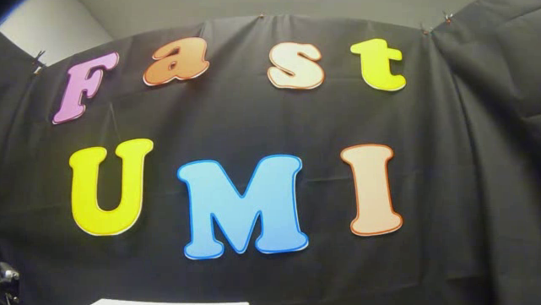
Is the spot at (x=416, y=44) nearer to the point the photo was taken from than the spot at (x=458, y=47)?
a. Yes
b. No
b
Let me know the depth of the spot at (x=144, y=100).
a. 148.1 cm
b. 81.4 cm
b
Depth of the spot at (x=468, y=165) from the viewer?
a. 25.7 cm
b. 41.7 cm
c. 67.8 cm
c
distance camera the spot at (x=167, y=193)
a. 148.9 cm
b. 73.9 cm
b
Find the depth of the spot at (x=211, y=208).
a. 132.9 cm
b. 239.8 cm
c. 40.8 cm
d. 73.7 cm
d
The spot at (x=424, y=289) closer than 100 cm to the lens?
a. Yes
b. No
a
